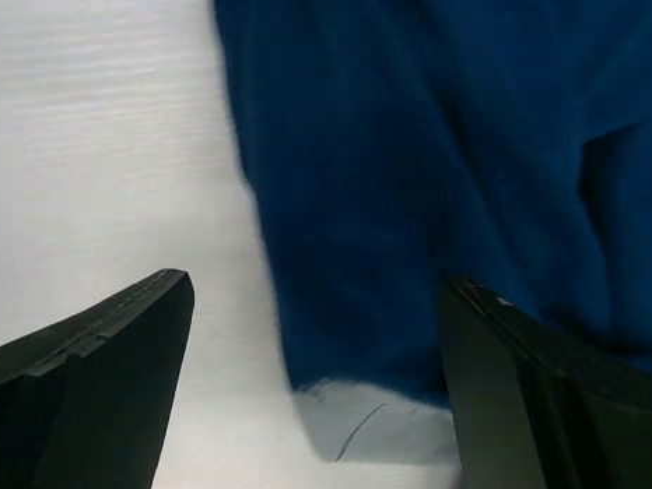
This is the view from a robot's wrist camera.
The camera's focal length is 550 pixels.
Determine whether the point at (x=209, y=439) is positioned farther from the camera than the point at (x=133, y=264). Return a boolean.
true
Let me check the distance from the point at (x=49, y=56) to the point at (x=388, y=377).
0.160 m
Estimate depth: the point at (x=500, y=481).
0.101 m
Estimate the real-world distance between the point at (x=500, y=481) and the point at (x=133, y=264).
0.156 m
